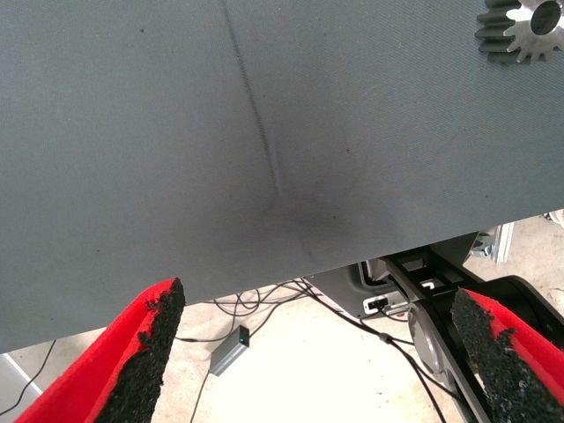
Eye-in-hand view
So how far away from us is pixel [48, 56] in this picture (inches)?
6.6 in
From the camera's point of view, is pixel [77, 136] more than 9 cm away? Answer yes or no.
yes
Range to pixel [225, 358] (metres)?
1.296 m
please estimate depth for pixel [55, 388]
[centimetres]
6.0 cm
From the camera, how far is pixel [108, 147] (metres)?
0.191 m
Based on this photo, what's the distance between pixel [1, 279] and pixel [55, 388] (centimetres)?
21.9 cm
